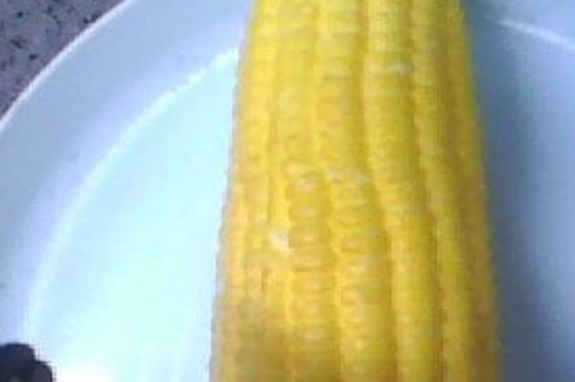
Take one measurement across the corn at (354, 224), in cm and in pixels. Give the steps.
Real size ≈ 4.4 cm
Edge pixels: (224, 224), (488, 224)
Apparent size = 488 − 224 = 264 px
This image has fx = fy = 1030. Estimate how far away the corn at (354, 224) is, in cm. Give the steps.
Distance from the camera = focal length × real size ÷ apparent size = 1030 × 4.4 ÷ 264 = 17.2 cm
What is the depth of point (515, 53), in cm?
20.7
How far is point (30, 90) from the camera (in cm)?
20.6
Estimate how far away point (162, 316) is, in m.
0.210
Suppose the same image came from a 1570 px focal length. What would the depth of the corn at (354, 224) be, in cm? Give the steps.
Distance from the camera = focal length × real size ÷ apparent size = 1570 × 4.4 ÷ 264 = 26.2 cm
